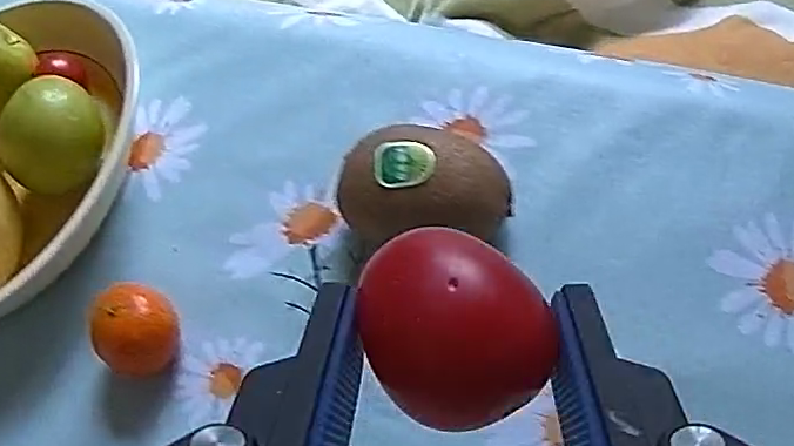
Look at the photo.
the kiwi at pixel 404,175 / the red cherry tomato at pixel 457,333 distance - 156 millimetres.
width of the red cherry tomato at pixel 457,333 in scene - 28 millimetres.
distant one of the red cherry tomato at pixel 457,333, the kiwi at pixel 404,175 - The kiwi.
